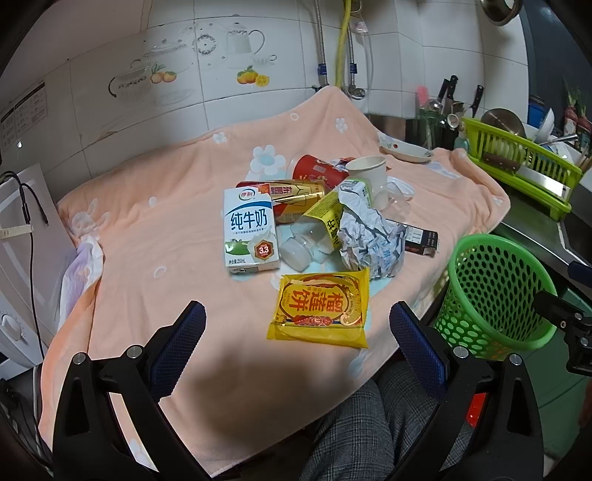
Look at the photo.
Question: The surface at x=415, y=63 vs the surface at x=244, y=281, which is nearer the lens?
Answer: the surface at x=244, y=281

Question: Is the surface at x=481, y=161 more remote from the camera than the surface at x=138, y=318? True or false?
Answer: true

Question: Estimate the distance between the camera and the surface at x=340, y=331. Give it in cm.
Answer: 19.2 centimetres

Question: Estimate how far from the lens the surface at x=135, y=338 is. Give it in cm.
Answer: 20.2 centimetres

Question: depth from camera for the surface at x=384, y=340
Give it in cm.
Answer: 23.8 centimetres

